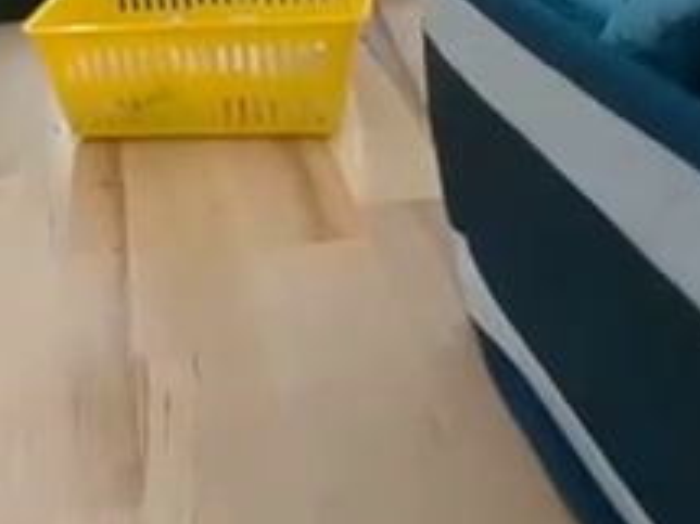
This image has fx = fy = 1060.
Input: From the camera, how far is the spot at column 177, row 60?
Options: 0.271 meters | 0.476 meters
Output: 0.476 meters
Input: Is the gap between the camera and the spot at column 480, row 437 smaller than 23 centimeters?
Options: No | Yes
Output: No
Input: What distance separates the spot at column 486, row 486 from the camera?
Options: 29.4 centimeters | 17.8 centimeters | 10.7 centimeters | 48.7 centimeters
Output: 29.4 centimeters
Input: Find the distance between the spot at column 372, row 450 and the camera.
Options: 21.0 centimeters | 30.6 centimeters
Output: 30.6 centimeters
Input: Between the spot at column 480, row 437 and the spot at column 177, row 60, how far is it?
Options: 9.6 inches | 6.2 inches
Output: 9.6 inches
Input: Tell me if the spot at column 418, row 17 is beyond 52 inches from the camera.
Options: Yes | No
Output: No
